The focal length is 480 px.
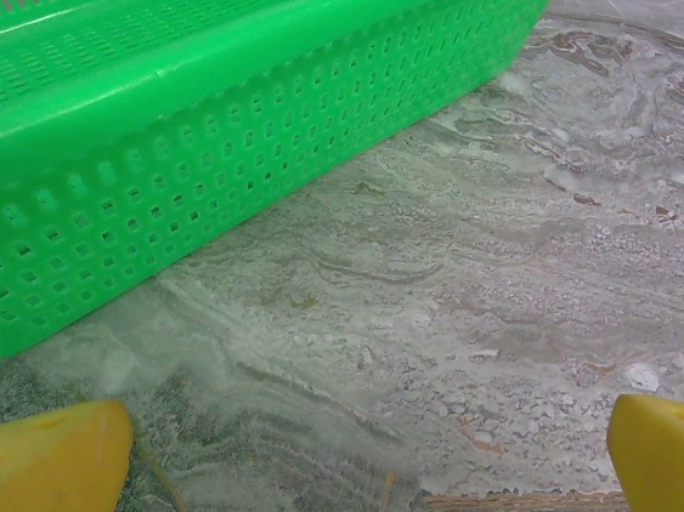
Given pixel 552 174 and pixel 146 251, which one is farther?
pixel 552 174

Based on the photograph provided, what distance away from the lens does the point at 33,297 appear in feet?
0.447

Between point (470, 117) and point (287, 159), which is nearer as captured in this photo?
point (287, 159)

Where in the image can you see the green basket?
(208,113)

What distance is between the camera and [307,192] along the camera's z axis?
8.20 inches

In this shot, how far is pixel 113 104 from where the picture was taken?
3.65 inches

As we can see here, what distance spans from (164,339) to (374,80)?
11.5 cm

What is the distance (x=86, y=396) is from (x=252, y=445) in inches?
2.23

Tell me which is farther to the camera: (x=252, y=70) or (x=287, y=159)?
(x=287, y=159)

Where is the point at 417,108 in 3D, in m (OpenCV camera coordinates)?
(0.034, -0.066, 0.210)

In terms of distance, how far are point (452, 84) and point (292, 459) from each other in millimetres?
169

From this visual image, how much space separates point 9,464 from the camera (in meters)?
0.070

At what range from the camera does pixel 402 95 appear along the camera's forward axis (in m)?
0.188

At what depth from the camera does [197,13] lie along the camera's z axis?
0.286 meters

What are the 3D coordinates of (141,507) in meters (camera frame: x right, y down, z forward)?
(-0.056, 0.071, 0.136)

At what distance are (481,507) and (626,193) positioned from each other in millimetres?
153

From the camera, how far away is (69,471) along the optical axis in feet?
0.261

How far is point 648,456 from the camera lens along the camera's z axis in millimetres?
81
